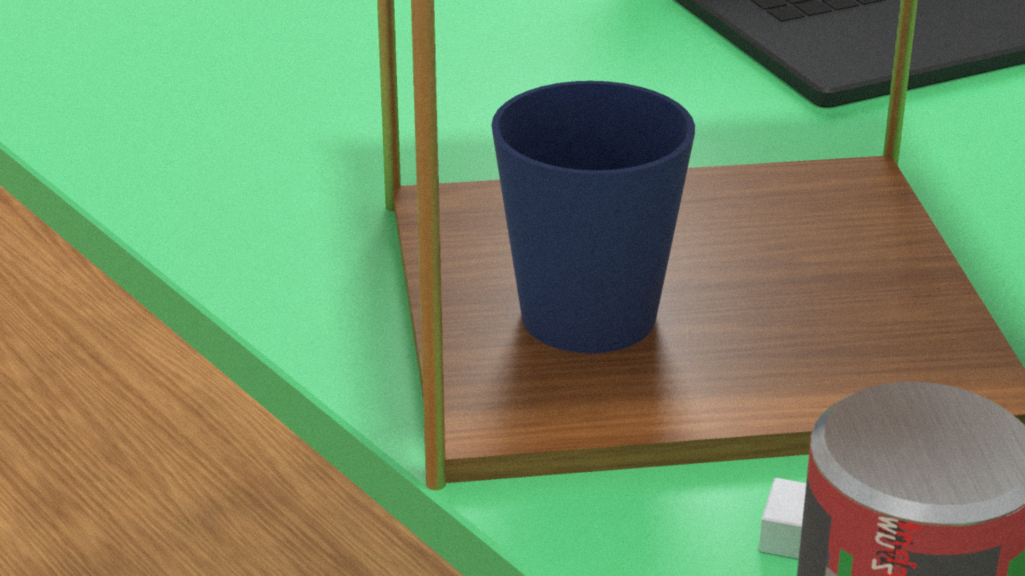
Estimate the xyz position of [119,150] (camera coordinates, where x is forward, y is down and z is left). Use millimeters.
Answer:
(1017, -73, 207)

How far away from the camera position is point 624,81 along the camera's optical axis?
108.6 centimetres

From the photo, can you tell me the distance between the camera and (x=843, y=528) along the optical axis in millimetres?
603

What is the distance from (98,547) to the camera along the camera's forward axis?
193.1 centimetres

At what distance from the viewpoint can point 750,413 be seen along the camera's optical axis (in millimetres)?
794

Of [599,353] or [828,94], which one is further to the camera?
[828,94]

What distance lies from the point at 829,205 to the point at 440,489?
0.279 m

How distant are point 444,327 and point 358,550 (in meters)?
1.112

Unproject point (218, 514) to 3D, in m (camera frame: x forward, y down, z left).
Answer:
(1.976, 0.232, 0.302)

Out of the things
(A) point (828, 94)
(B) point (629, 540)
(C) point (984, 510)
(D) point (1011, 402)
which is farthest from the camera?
(A) point (828, 94)

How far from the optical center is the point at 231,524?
77.24 inches

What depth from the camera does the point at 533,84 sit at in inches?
42.64

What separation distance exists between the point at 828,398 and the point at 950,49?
1.188 feet

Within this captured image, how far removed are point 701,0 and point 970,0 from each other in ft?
0.528

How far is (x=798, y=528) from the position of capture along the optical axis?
28.56 inches

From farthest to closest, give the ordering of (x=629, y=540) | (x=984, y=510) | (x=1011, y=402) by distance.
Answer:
(x=1011, y=402) → (x=629, y=540) → (x=984, y=510)

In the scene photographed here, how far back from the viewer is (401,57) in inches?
43.84

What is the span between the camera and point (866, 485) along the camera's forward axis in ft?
1.949

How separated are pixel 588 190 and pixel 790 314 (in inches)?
5.28

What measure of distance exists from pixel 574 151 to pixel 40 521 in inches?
49.65

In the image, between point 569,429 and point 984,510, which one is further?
point 569,429

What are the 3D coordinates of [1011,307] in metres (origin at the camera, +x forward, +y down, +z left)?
(0.885, 0.009, -0.229)
